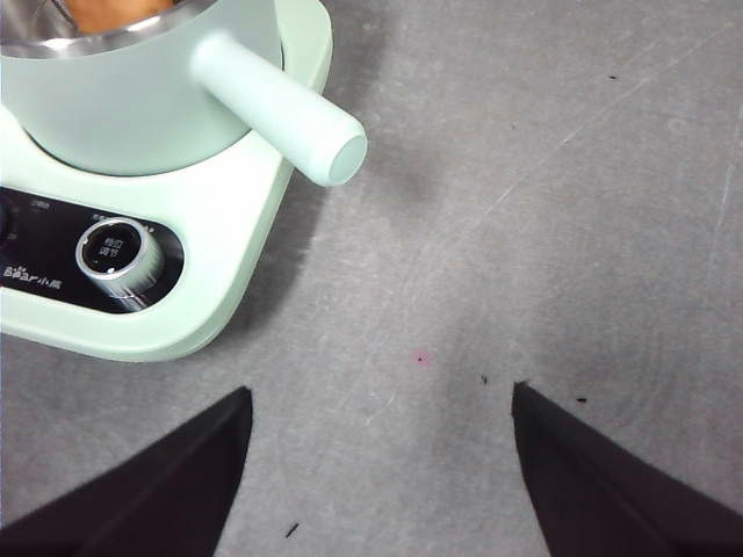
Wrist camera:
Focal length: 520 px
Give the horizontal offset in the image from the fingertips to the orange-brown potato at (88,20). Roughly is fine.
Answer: left 14 cm
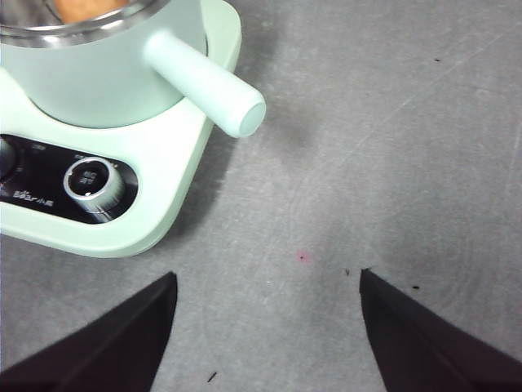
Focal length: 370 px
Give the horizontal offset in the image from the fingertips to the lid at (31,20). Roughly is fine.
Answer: left 18 cm
